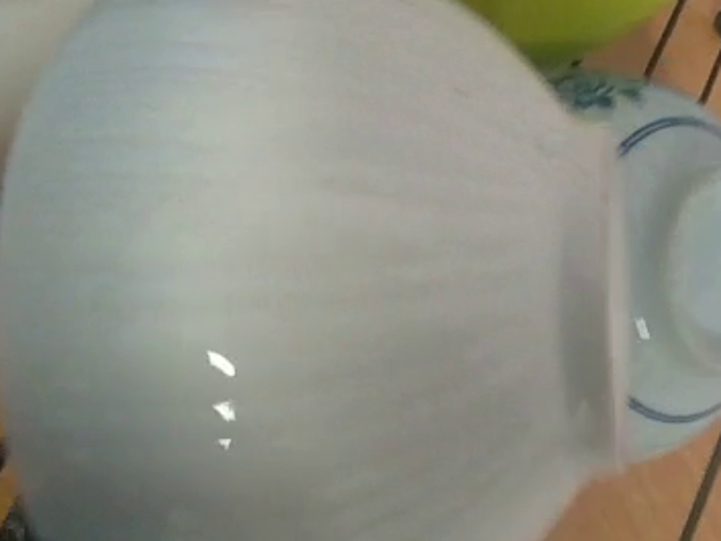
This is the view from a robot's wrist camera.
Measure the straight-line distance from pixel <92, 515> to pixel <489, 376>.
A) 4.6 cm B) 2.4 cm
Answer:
A
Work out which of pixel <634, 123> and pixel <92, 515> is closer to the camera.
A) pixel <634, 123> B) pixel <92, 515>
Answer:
B
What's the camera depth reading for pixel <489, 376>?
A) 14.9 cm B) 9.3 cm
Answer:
B
